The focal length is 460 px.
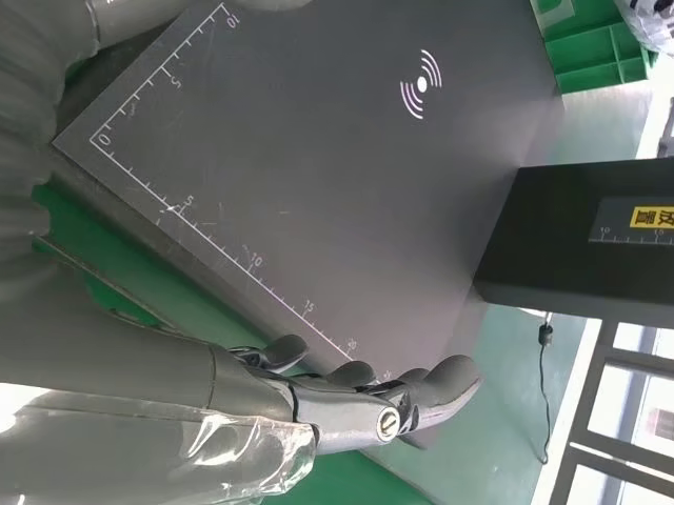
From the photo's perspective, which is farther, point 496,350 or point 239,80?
point 496,350

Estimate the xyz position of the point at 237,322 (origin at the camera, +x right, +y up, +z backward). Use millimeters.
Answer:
(-57, -41, -267)

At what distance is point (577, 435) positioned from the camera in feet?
8.85

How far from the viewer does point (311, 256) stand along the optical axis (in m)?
0.28

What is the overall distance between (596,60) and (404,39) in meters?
0.33

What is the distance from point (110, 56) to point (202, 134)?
5.0cm

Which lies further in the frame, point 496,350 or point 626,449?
point 626,449

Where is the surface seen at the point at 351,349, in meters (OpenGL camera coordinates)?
(0.010, -0.067, -0.313)

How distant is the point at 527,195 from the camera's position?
0.44 metres

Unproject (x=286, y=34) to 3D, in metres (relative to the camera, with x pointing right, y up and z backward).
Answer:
(-0.028, 0.125, -0.262)

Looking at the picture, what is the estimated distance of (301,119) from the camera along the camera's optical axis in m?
0.27

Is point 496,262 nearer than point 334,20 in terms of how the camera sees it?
No

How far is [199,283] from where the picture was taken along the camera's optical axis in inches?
9.47

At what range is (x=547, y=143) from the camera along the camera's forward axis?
1.724ft

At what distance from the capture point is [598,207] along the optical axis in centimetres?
38.2

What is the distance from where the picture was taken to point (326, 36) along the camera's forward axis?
0.929 ft

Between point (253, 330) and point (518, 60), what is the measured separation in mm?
393

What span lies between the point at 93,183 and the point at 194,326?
0.09 metres

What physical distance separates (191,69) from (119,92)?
3.8 cm

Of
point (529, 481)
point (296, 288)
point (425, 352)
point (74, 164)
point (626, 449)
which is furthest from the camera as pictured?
point (626, 449)

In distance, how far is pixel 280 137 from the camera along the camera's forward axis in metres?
0.26

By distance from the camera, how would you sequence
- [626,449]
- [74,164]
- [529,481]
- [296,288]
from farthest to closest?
[626,449]
[529,481]
[296,288]
[74,164]

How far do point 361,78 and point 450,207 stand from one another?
0.14m
